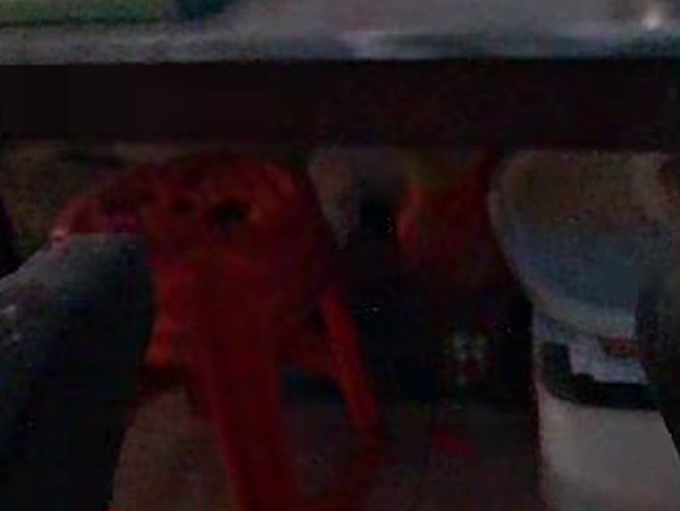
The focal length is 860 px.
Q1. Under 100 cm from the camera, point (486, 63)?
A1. Yes.

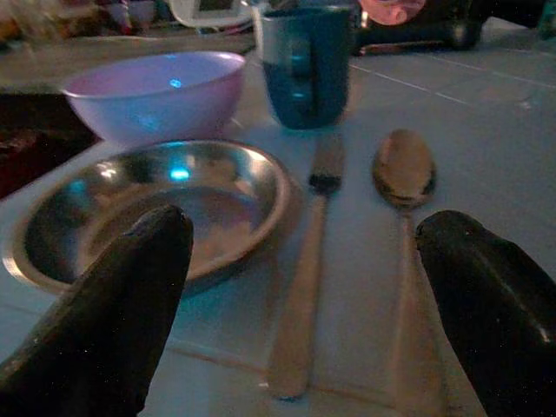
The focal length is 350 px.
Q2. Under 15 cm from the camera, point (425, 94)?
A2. No.

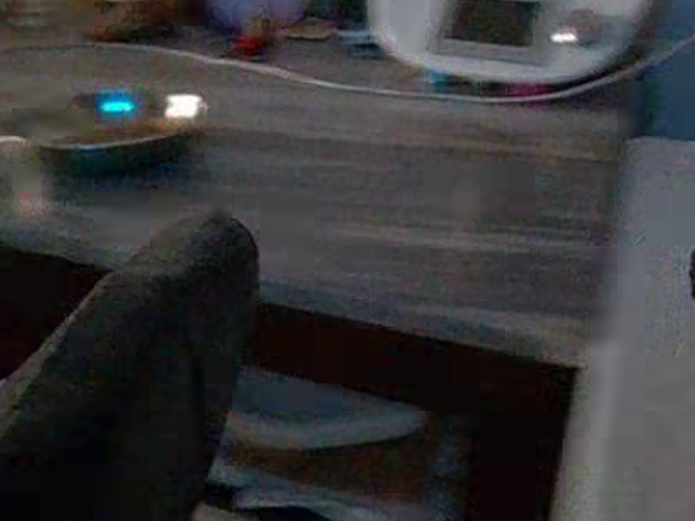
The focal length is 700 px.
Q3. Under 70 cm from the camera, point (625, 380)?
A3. Yes.

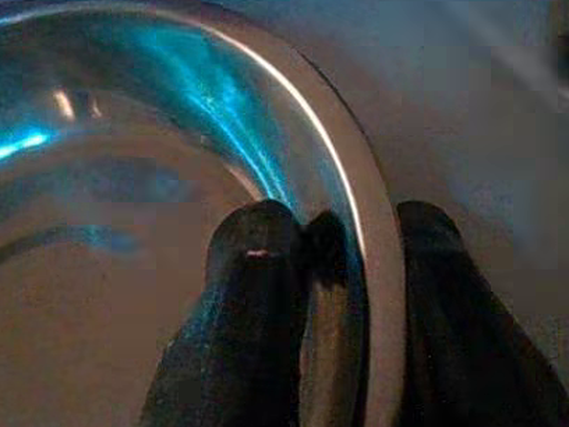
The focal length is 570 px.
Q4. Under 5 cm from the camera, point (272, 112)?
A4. No.

